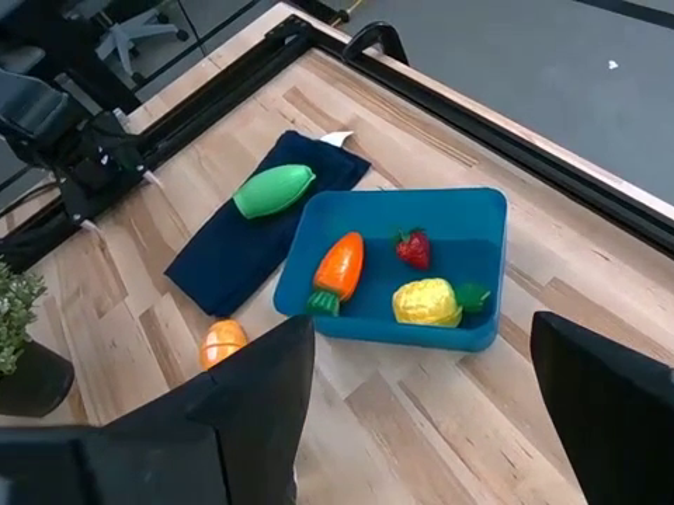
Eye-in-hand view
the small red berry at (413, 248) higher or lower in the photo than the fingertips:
higher
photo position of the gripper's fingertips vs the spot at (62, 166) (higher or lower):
lower
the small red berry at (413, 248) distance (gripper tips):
306 millimetres
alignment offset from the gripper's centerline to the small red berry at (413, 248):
15 millimetres right, 86 millimetres down
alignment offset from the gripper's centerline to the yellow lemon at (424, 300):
20 millimetres right, 106 millimetres down
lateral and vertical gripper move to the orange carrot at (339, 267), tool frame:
53 millimetres left, 104 millimetres down
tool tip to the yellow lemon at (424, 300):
251 millimetres
